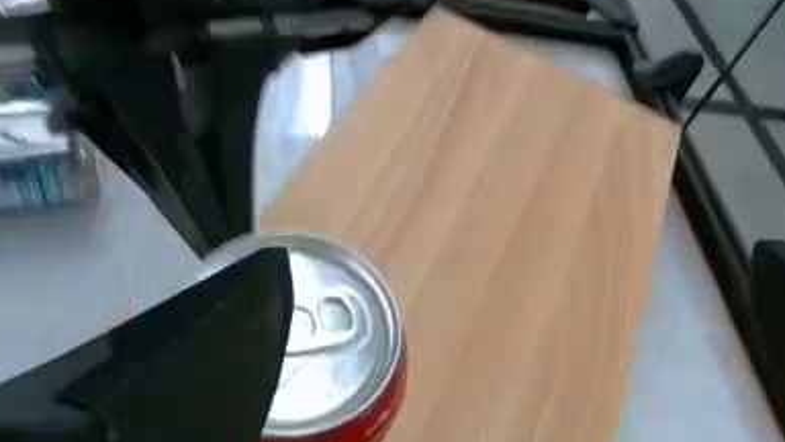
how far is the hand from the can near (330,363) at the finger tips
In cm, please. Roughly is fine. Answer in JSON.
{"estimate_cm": 7}
